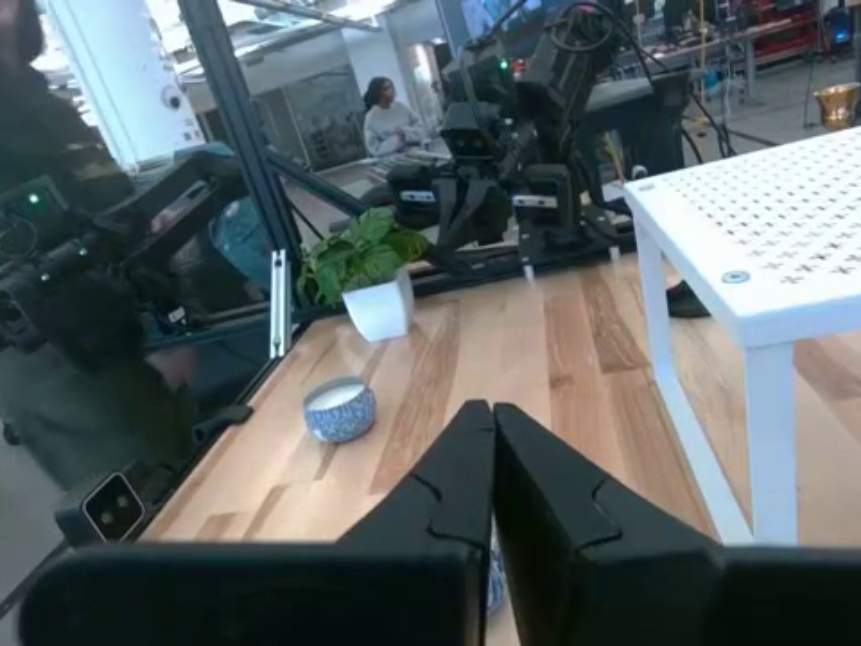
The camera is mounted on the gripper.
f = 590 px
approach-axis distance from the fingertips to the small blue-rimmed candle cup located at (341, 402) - 33.0 cm.
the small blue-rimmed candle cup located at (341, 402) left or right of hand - Left.
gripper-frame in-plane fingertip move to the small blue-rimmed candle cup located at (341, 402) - Left 8.8 cm; down 17.1 cm.
